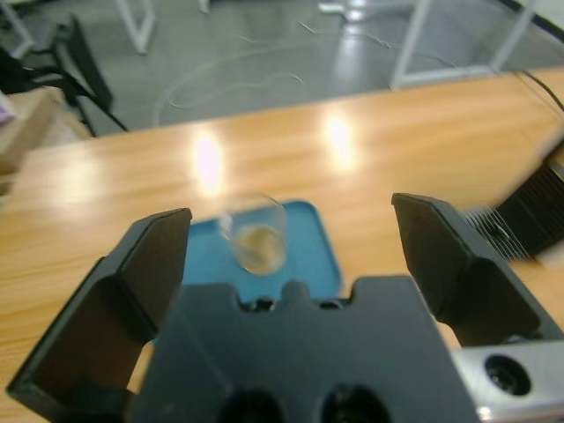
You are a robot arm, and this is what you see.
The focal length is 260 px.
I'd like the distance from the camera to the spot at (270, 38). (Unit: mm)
Looks like 2324 millimeters.
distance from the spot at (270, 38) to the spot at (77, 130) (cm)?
About 199 centimeters, straight-line.
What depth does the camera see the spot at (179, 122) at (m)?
Roughly 1.76 meters from the viewpoint.
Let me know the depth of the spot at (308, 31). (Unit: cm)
Depth: 235 centimeters.
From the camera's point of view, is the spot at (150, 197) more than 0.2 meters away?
Yes.
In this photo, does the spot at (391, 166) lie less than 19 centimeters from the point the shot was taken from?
No.
